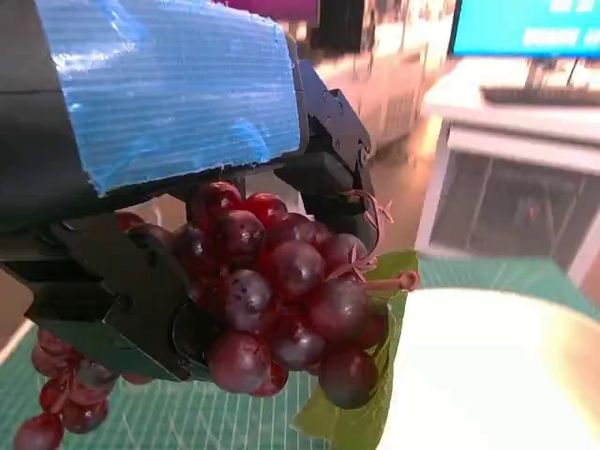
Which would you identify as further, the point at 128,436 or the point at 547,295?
the point at 547,295

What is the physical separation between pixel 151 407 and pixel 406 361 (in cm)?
21.7

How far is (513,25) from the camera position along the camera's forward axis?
3.293 feet

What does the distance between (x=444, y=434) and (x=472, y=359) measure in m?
0.08

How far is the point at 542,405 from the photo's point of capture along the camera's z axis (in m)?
0.29

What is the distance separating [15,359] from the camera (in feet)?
1.05

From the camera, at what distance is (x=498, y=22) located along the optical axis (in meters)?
1.01

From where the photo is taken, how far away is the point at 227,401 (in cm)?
29.0

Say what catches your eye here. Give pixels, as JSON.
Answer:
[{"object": "grapes", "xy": [280, 301]}]

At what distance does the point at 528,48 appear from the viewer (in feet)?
3.34

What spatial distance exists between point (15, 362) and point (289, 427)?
24.5 cm

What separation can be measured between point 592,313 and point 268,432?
360mm

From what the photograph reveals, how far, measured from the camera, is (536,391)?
12.02 inches

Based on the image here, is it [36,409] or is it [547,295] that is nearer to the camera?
[36,409]

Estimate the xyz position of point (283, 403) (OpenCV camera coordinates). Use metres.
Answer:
(-0.012, 0.140, 0.292)

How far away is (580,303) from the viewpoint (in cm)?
40.2

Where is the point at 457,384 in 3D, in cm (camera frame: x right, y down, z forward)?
(13.5, 13.4, 31.1)
